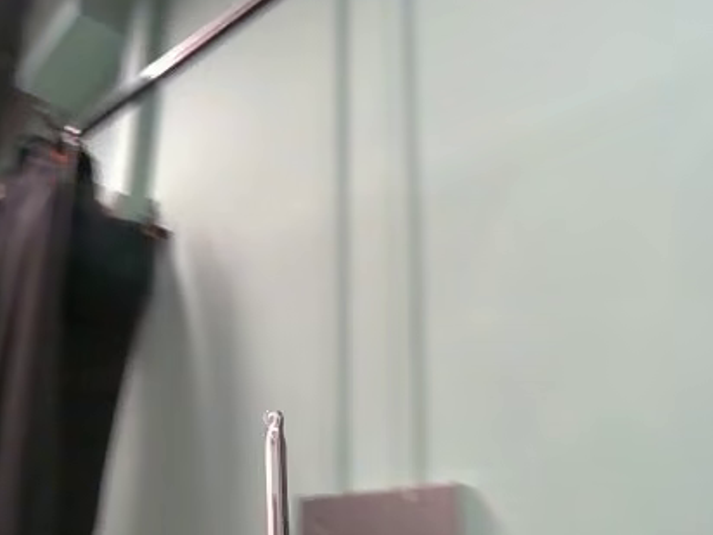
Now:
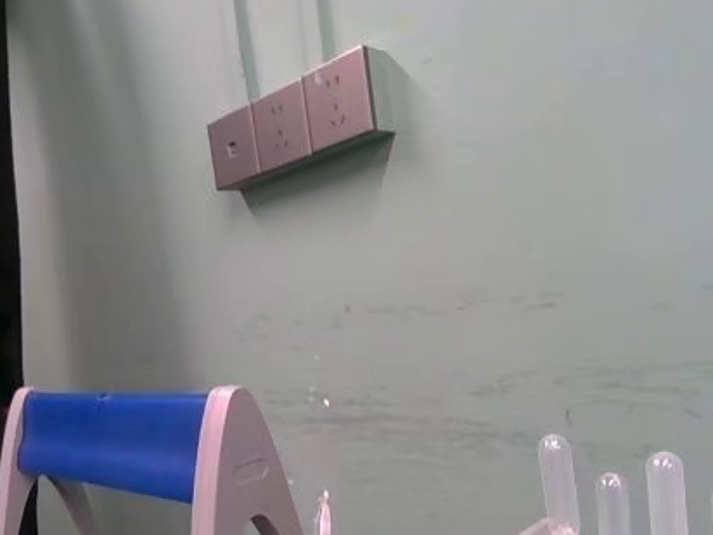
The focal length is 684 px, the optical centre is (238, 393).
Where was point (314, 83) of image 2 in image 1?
[403, 499]
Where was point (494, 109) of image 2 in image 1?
out of view
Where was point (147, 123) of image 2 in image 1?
[241, 473]
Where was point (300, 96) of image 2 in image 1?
[389, 504]
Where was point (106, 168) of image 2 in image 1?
[193, 498]
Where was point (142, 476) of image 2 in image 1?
out of view
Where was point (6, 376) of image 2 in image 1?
out of view
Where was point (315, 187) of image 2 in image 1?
out of view
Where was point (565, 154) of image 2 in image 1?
out of view
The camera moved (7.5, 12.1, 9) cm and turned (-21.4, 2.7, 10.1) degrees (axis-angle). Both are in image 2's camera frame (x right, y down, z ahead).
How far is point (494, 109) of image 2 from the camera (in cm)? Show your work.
In image 1: out of view, so can't triangulate
Estimated depth ≈ 64.1 cm
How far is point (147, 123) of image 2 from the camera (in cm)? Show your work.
In image 1: (241, 473)
Lens distortion: small
With the camera's turn undone = (241, 473) rotated by (21.4, -2.7, -10.1) degrees = (199, 216)
Shift in y = 216 - 123 = 93 px
Pixels from centre = 216 - 393 = -177 px
Depth = (focal length × move down - pixels from centre × move ahead) / shift = (684 × 12.1 - (-177) × 9) / 93 = (8276.4 - (-1593)) / 93 = 9869.4 / 93 = 106.1 cm
